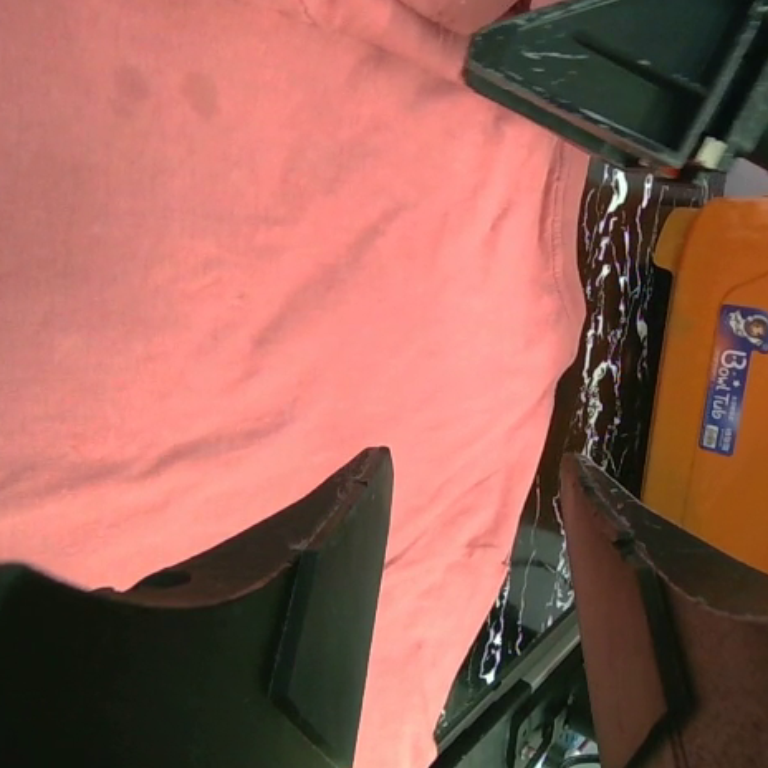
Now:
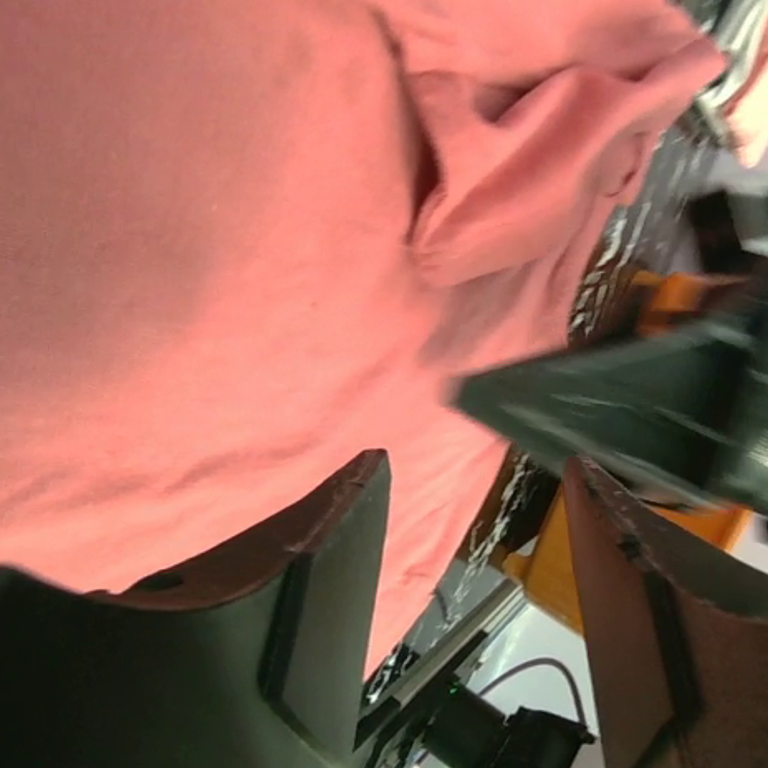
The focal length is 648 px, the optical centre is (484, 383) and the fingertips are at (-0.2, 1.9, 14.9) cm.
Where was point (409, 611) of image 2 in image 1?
[486, 584]
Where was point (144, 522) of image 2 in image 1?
[131, 504]
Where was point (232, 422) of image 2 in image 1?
[191, 411]
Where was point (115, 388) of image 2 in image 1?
[58, 392]
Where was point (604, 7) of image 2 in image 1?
out of view
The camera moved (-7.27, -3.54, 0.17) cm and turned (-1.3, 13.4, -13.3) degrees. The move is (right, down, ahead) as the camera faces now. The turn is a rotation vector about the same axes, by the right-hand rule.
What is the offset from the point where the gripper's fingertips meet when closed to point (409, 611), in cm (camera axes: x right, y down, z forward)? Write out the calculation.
Same point in image 1: (486, 584)
Lens distortion: small
Without the rotation = (486, 584) rotated by (1.3, -13.4, 13.3) degrees = (287, 552)
Shift in x = 287 - 409 = -122 px
Pixels from centre = 287 - 484 = -197 px
Depth = (focal length * move right - pixels from centre * move ahead) / shift = (648 * (-7.27) - (-197) * 0.17) / (-122) = (-4710.96 - (-33.49)) / (-122) = -4677.47 / (-122) = 38.3 cm
Right of the camera = (x - centre x) * depth / focal length = (409 - 484) * 38.3 / 648 = -4.4 cm
Down from the camera = (y - centre y) * depth / focal length = (611 - 383) * 38.3 / 648 = 13.5 cm
From the fingertips = (right, down, depth) - fingertips = (-4.4, 13.5, 38.3) - (-0.2, 1.9, 14.9) = (-4.2, 11.6, 23.4) cm
Between the fingers? no
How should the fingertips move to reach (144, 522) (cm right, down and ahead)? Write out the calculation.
Same point in image 1: (131, 504)
Lens distortion: small
Without the rotation = (131, 504) rotated by (1.3, -13.4, 13.3) degrees = (-118, 391)
Shift in x = -118 - 144 = -262 px
Pixels from centre = -118 - 484 = -602 px
Depth = (focal length * move right - pixels from centre * move ahead) / shift = (648 * (-7.27) - (-602) * 0.17) / (-262) = (-4710.96 - (-102.34)) / (-262) = -4608.62 / (-262) = 17.6 cm
Right of the camera = (x - centre x) * depth / focal length = (144 - 484) * 17.6 / 648 = -9.2 cm
Down from the camera = (y - centre y) * depth / focal length = (522 - 383) * 17.6 / 648 = 3.8 cm
From the fingertips = (right, down, depth) - fingertips = (-9.2, 3.8, 17.6) - (-0.2, 1.9, 14.9) = (-9.0, 1.9, 2.7) cm
Between the fingers? no
